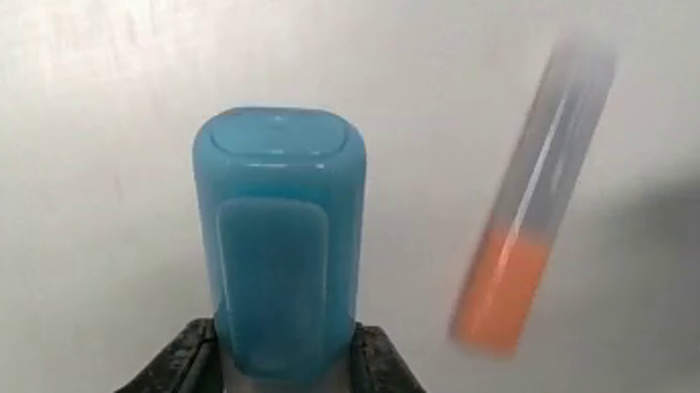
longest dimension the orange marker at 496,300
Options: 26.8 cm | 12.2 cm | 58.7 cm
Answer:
12.2 cm
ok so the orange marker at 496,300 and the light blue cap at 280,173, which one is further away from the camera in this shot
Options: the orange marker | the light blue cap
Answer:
the orange marker
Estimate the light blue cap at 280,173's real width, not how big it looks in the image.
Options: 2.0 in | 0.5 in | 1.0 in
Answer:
1.0 in
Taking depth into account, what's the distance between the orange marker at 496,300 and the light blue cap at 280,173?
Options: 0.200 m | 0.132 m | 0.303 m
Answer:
0.200 m
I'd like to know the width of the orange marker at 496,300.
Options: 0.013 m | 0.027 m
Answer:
0.027 m
